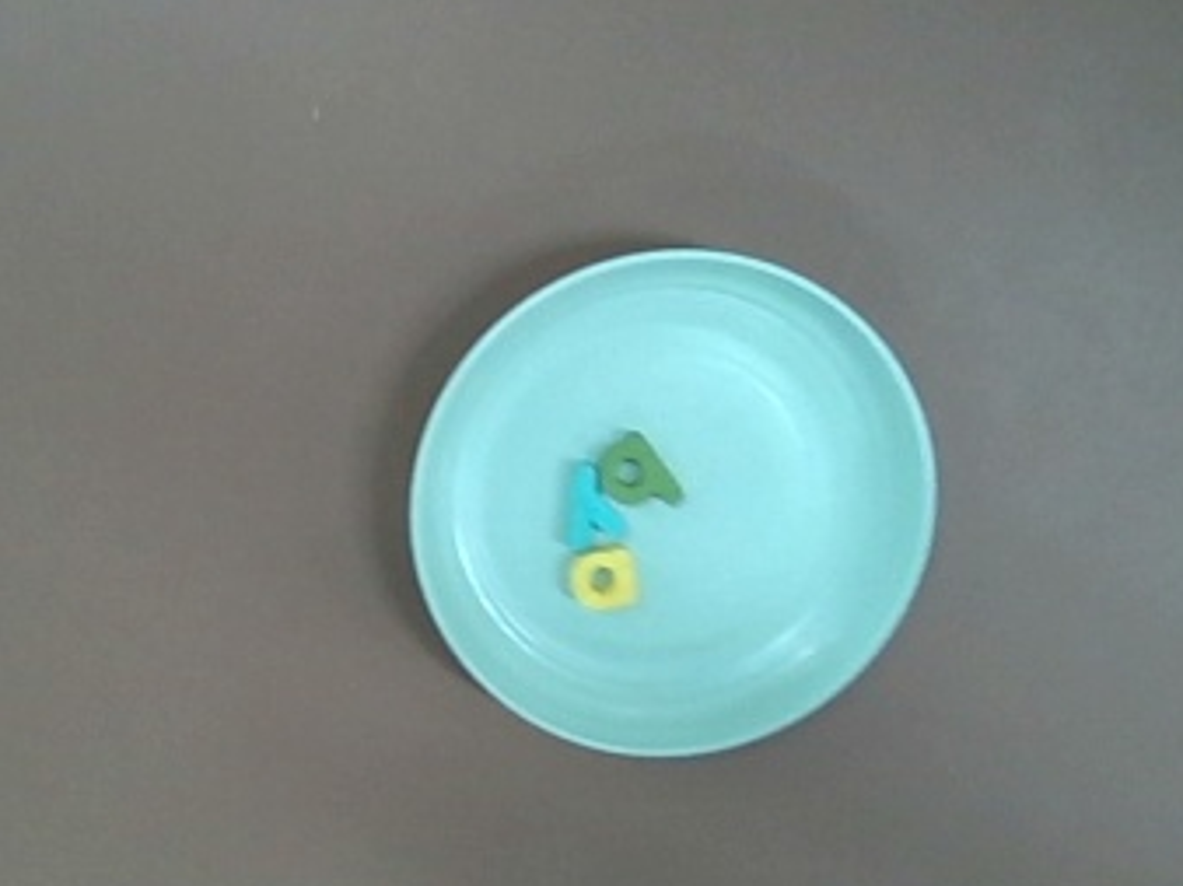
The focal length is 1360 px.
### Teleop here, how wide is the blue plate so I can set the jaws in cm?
19.8

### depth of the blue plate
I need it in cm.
52.4

